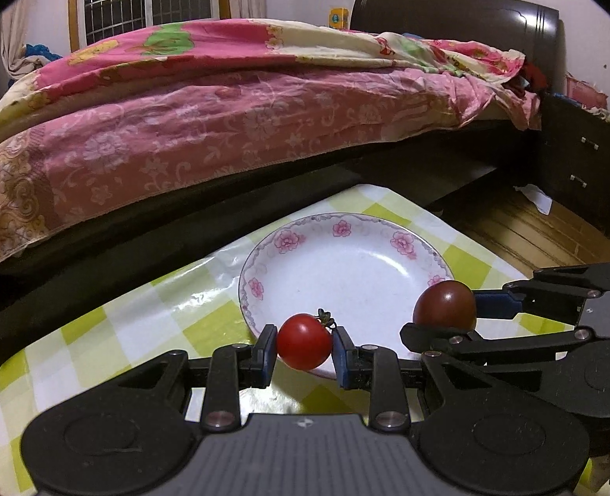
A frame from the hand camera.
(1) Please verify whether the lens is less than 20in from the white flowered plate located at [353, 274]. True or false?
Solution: True
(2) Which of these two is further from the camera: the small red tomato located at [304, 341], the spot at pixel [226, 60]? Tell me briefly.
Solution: The spot at pixel [226, 60], by depth.
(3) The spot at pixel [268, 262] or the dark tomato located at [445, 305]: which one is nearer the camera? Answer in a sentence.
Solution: The dark tomato located at [445, 305] is nearer.
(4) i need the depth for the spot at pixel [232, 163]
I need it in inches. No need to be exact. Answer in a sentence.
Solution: The camera is 11in from the spot at pixel [232, 163].
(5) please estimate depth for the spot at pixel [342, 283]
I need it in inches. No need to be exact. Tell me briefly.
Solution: 10in or so.
